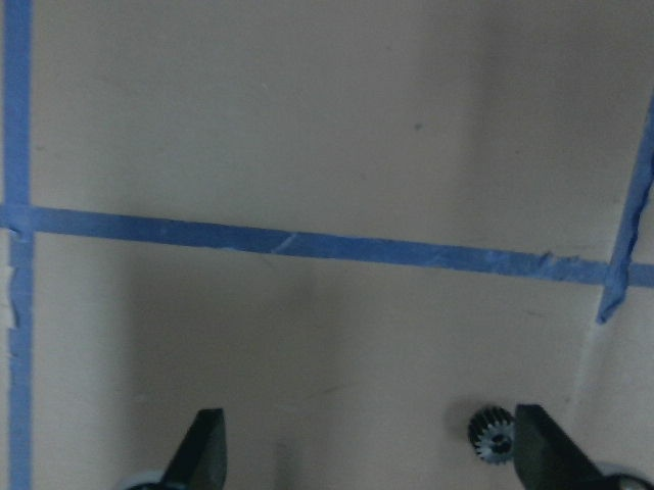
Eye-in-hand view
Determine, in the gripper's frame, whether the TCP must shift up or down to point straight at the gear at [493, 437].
down
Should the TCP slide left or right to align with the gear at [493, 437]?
right
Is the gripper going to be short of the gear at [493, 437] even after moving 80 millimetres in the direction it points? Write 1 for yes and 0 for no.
0
